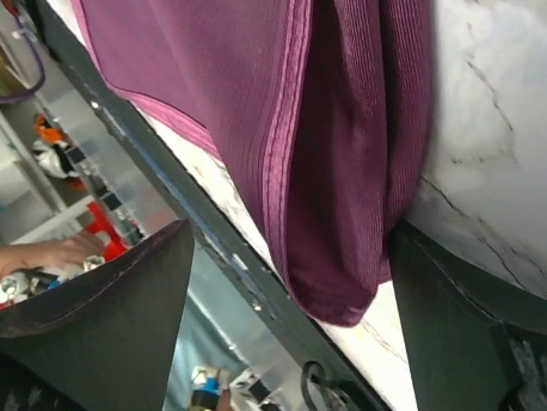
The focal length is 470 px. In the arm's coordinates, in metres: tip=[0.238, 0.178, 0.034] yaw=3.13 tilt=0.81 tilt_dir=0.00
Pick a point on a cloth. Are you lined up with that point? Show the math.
Cloth: at (253, 10)
Spot straight below the gripper: (346, 185)
Offset right in the image ≈ -0.023 m
Offset up in the image ≈ 0.063 m
Image right, in the arm's axes = (cos(yaw), sin(yaw)) = (cos(3.13), sin(3.13)) = (-1.000, 0.012)
Image up, in the arm's axes = (-sin(yaw), cos(yaw)) = (-0.012, -1.000)
Move = offset right × image right + offset up × image up = -0.023 × (-1.000, 0.012) + 0.063 × (-0.012, -1.000) = (0.022, -0.063) m
New position = tip + move = (0.238, 0.178) + (0.022, -0.063) = (0.260, 0.115) m
Distance to move = √(0.022² + (-0.063)²) = 0.067 m
Lined up (within 0.02 m)? 0.067 ≥ 0.02, so no
